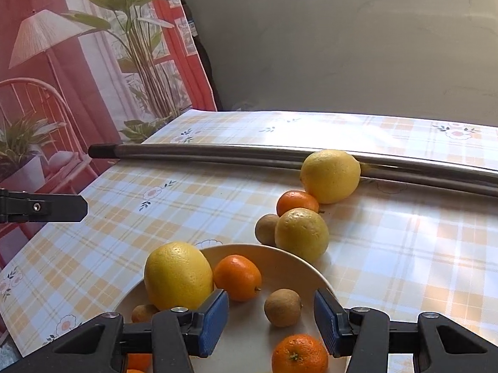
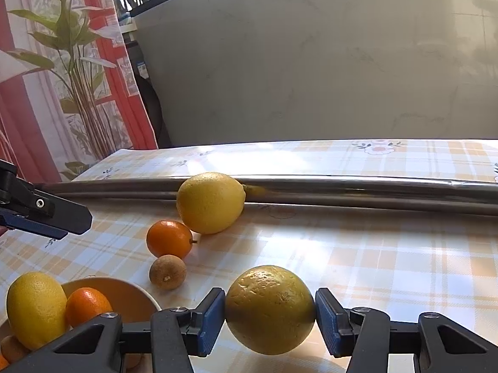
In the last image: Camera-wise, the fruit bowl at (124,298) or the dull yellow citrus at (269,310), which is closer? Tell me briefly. Going with the dull yellow citrus.
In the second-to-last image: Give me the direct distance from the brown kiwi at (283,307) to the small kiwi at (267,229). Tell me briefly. ~91 mm
